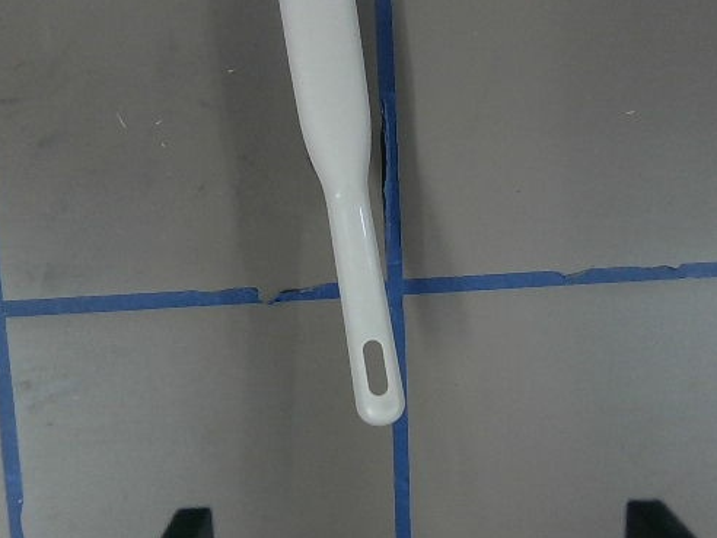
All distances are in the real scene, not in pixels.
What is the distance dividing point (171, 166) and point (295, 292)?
10.4 cm

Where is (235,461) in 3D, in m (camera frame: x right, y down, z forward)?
(-0.077, 0.121, 0.423)

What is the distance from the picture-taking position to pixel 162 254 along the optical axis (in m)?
0.41

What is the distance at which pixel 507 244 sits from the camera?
1.395 ft

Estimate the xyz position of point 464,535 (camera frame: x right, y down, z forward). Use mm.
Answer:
(70, 176, 443)

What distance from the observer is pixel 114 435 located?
41.4 cm

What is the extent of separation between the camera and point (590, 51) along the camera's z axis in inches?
16.41

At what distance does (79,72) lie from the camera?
0.39 m

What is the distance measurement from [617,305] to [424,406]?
0.461 feet

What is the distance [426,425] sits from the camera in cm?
43.3

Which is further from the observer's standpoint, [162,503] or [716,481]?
[716,481]

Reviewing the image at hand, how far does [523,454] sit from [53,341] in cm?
30.3

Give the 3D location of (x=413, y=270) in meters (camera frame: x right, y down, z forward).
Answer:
(0.034, 0.001, 0.421)

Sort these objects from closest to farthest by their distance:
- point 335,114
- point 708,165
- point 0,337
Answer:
point 335,114
point 0,337
point 708,165

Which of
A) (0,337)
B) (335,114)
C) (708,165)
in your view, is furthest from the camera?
(708,165)

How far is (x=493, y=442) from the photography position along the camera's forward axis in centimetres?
43.8

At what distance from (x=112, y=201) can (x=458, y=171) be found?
8.18 inches

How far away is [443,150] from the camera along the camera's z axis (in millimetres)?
415

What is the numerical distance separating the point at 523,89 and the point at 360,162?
0.13 meters

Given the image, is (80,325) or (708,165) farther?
(708,165)

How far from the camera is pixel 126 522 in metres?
0.42

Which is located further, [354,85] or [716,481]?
[716,481]

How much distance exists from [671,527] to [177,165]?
338mm
